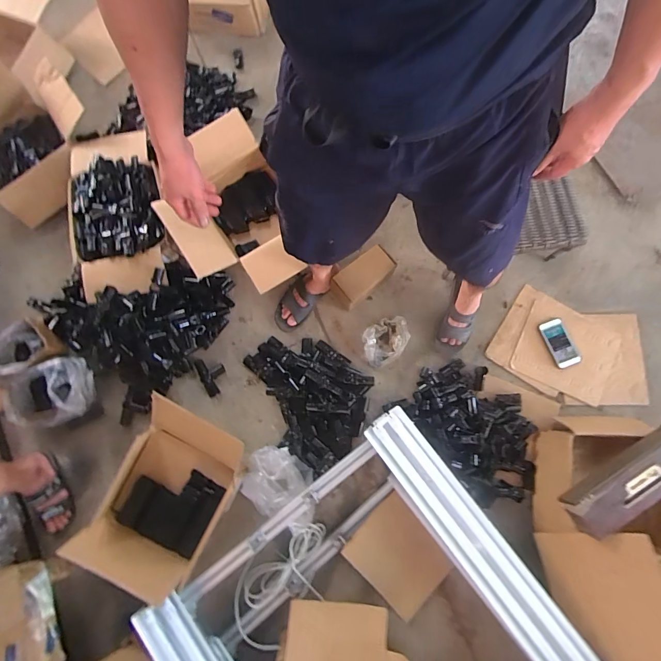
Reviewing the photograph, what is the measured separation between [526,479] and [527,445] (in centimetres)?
11.4

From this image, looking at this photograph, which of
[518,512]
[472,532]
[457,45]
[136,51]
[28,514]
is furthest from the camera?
[28,514]

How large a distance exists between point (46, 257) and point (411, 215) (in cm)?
133.6

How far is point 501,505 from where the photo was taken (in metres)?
1.18

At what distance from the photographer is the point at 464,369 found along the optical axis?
4.055 ft

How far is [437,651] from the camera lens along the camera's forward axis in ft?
3.79

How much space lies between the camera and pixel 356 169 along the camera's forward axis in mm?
547

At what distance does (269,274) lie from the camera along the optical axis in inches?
47.65

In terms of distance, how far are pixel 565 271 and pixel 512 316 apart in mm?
249

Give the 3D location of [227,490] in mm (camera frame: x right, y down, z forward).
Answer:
(-291, 451, 1071)

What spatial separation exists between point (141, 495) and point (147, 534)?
13.7 centimetres

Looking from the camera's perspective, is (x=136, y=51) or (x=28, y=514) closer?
(x=136, y=51)

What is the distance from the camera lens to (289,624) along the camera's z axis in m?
1.10

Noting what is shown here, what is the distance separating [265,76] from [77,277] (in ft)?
3.36

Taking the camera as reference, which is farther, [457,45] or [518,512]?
[518,512]

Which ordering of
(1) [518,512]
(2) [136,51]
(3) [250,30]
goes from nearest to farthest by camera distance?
(2) [136,51]
(1) [518,512]
(3) [250,30]

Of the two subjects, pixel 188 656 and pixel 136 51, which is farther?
pixel 188 656

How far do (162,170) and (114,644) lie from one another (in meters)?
1.59

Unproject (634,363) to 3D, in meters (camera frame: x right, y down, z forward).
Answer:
(0.976, 0.105, 1.219)

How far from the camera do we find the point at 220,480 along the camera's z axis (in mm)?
1116

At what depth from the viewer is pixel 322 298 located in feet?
4.22

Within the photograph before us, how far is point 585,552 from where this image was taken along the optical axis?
103.7 cm

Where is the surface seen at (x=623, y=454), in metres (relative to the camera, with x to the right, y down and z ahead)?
(0.804, 0.339, 1.042)
